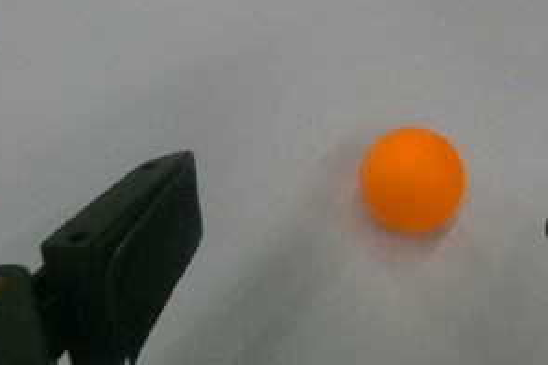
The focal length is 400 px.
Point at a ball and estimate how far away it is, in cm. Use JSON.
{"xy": [412, 177], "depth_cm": 13.7}
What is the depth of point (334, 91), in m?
0.196
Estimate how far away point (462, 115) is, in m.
0.201
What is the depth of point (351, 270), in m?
0.148
